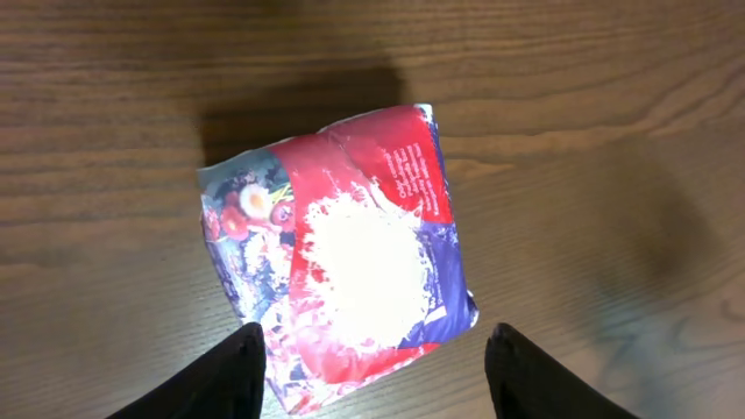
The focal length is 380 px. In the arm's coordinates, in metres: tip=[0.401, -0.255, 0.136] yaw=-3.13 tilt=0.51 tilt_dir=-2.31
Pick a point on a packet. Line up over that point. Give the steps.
Packet: at (339, 246)
Spot straight below the gripper: (307, 269)
Gap right in the picture ≈ 0.014 m
Gap up in the picture ≈ 0.010 m
Picture right, in the arm's axes = (cos(yaw), sin(yaw)) = (cos(-3.13), sin(-3.13)) = (-1.000, -0.012)
Picture up, in the arm's axes = (-sin(yaw), cos(yaw)) = (0.012, -1.000)
Move = gap right × picture right + gap up × picture up = 0.014 × (-1.000, -0.012) + 0.010 × (0.012, -1.000) = (-0.014, -0.010) m
Target = tip + move = (0.401, -0.255) + (-0.014, -0.010) = (0.387, -0.265) m
Distance to move = √((-0.014)² + (-0.010)²) = 0.017 m
Already lined up (within 0.02 m)? 0.017 < 0.02, so yes
